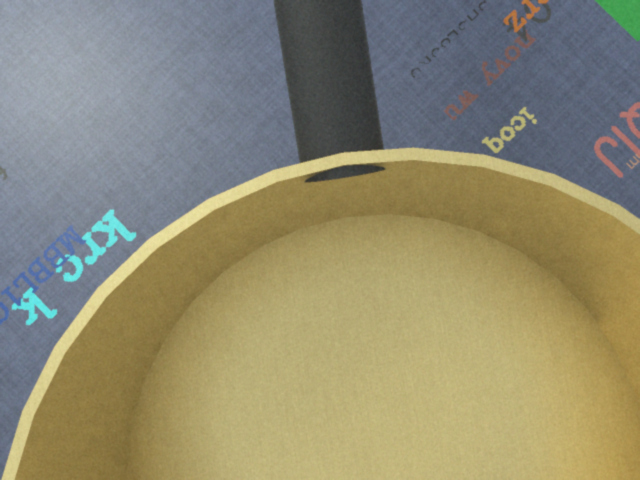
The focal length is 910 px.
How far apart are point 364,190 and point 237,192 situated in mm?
56

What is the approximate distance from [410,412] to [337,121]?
0.468ft

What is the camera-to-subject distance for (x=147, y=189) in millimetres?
339

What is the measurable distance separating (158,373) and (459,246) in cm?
11.9

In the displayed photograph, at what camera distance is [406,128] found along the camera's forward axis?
1.109 feet

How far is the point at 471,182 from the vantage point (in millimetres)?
244

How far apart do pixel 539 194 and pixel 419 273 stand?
102mm

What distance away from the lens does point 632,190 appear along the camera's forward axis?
33.4 centimetres

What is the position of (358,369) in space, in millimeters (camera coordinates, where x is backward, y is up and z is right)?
(-329, -47, 14)

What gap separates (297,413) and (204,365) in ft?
0.125

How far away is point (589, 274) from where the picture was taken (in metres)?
0.290

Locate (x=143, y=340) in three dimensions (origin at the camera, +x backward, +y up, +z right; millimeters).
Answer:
(-297, -33, -58)

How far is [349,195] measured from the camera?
0.905 feet

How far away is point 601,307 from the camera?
31.0 cm

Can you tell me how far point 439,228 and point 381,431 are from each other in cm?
7.7

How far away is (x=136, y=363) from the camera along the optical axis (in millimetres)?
304

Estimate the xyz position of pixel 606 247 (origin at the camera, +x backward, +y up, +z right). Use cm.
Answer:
(-24.9, -0.2, 7.9)

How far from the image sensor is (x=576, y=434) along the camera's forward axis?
12.80 inches
